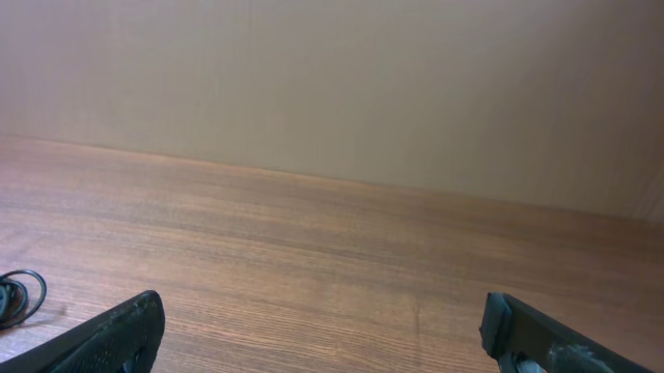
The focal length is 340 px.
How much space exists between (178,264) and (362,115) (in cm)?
37.3

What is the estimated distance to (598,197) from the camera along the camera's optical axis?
1.960ft

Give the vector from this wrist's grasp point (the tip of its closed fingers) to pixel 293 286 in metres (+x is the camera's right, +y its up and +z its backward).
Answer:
(-0.039, -0.075, -0.272)

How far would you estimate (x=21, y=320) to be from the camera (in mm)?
295

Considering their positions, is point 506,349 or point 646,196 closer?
point 506,349

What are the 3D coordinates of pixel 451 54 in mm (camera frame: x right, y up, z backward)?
(194, 207, -528)

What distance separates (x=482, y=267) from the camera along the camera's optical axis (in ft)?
1.404

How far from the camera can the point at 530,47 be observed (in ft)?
1.674

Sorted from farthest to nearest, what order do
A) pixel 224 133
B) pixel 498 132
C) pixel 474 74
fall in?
pixel 224 133 → pixel 498 132 → pixel 474 74

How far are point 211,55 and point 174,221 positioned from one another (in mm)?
295

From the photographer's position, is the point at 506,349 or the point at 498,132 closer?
the point at 506,349

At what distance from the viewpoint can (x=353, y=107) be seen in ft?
1.906

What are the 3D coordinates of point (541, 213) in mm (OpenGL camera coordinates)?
(372, -50, -584)

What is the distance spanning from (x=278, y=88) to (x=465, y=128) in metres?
0.329

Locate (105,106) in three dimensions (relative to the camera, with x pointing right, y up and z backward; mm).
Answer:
(-426, 152, -635)

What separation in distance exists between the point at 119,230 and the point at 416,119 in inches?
18.76

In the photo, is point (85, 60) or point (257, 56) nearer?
point (257, 56)

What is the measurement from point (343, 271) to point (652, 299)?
0.372m

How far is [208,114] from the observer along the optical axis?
61.8 cm

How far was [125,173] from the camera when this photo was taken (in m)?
0.577

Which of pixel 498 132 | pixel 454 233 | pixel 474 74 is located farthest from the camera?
pixel 498 132

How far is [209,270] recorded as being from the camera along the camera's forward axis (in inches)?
14.77

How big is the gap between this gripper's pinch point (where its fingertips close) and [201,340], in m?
0.250

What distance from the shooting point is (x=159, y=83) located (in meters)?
0.604

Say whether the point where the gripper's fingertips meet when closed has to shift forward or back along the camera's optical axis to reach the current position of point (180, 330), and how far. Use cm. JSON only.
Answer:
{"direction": "forward", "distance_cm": 20.6}

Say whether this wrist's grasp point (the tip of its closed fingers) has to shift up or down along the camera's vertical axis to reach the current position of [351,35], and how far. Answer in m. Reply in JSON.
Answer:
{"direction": "up", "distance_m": 0.273}

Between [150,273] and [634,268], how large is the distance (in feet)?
2.036
